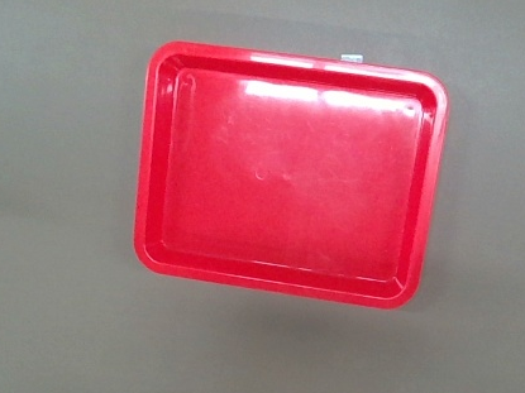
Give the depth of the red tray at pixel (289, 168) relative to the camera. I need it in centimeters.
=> around 57.1 cm
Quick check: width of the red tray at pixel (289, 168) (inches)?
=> around 13.0 in
